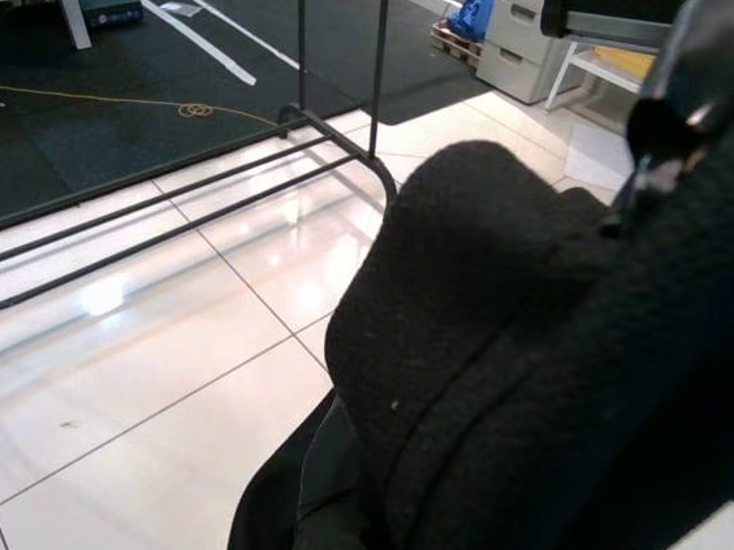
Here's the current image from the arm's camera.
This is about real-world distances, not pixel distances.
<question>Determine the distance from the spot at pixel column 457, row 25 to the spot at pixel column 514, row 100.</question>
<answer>They're about 425 millimeters apart.</answer>
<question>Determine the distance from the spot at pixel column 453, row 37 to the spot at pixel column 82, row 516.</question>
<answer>They're about 1922 millimeters apart.</answer>
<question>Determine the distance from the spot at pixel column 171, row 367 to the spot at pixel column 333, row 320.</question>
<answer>They're about 934 millimeters apart.</answer>
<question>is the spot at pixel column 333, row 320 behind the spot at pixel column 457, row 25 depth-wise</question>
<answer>no</answer>
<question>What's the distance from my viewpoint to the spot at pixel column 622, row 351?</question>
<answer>Depth: 76 millimeters.</answer>
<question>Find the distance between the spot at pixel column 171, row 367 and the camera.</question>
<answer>About 928 millimeters.</answer>
